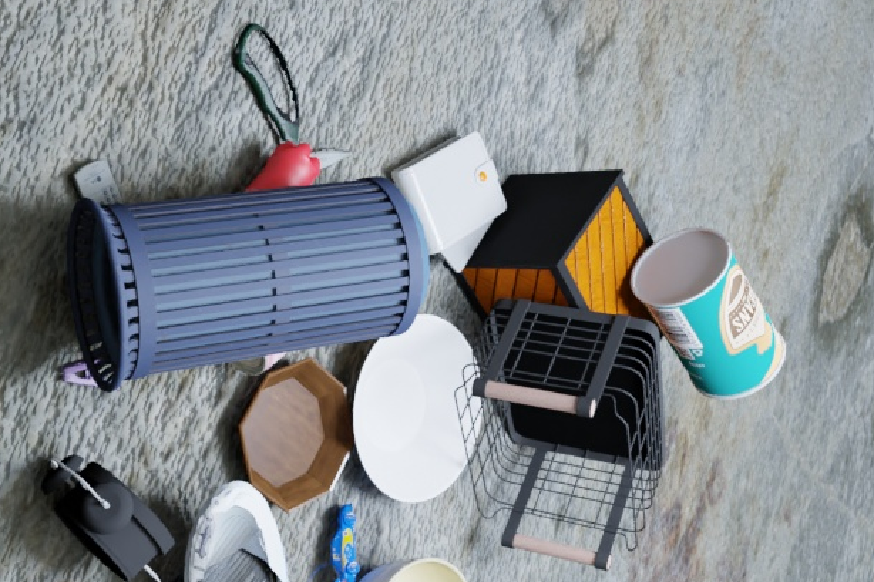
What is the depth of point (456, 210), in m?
1.25
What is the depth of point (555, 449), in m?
1.17
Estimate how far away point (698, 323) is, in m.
1.23
